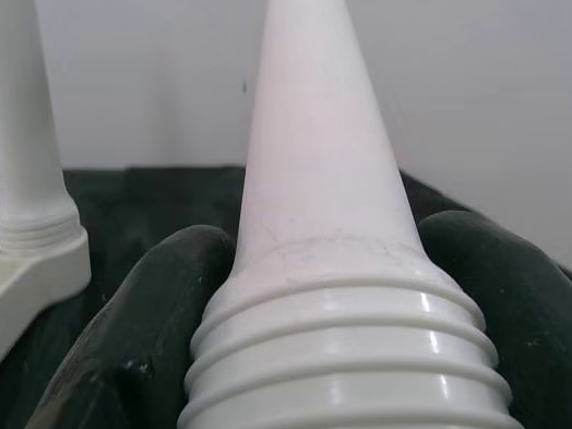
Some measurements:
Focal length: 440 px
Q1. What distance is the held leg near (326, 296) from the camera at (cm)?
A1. Estimated at 5.9 cm.

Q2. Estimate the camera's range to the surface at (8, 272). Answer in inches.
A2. Somewhere near 9.6 in.

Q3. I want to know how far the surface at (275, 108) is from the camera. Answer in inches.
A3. The camera is 3.4 in from the surface at (275, 108).

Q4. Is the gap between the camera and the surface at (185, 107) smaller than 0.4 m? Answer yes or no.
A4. no

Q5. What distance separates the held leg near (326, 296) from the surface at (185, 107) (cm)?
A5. ~47.9 cm

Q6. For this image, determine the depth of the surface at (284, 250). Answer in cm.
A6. About 6.6 cm from the camera.

